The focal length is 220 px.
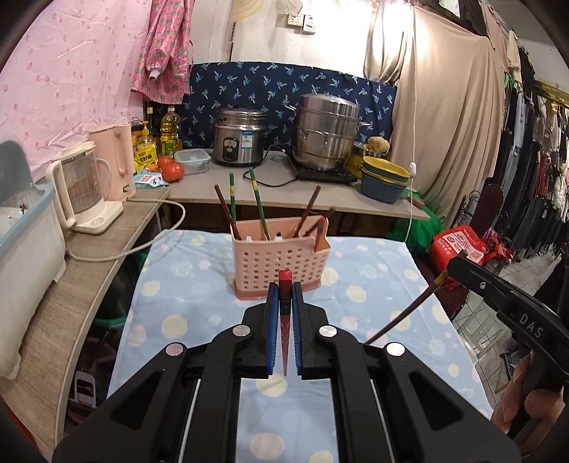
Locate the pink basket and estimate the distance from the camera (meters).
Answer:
[281, 264], 0.389 meters

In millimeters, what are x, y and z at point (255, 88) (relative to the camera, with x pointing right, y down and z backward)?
(-154, -754, -980)

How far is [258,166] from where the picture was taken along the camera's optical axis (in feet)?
3.310

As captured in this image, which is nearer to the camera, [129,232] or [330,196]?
[129,232]

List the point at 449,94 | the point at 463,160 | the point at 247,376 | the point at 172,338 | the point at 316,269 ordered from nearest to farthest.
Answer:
the point at 247,376 → the point at 172,338 → the point at 316,269 → the point at 449,94 → the point at 463,160

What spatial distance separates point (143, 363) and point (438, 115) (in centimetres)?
156.6

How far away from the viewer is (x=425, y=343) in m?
0.347

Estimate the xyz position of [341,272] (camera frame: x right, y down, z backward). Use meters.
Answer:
(0.138, 0.100, -0.516)

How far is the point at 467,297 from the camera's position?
0.870 m

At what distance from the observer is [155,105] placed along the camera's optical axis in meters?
0.945

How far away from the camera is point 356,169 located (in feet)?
3.434

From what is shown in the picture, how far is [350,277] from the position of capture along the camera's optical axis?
0.505m

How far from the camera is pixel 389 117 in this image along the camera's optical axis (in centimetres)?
103.6

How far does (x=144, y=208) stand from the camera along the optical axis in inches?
21.17

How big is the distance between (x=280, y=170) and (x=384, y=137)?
2.127ft

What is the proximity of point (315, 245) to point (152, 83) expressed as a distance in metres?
1.097

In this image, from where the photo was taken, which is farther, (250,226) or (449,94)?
(449,94)

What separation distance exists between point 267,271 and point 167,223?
2.102 feet
